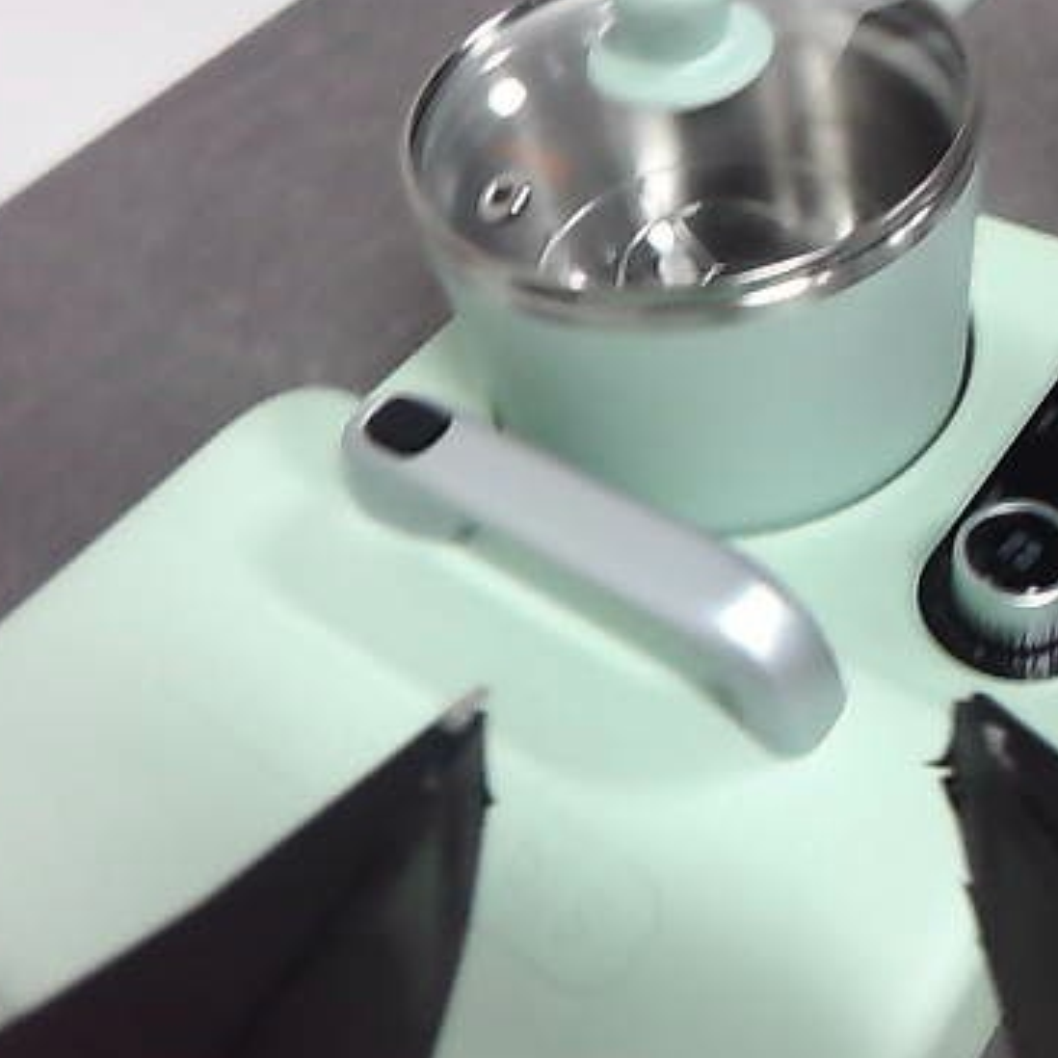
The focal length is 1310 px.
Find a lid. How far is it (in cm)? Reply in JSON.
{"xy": [706, 105], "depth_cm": 35.1}
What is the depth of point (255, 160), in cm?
63.1
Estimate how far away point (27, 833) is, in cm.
30.4
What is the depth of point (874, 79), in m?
0.38
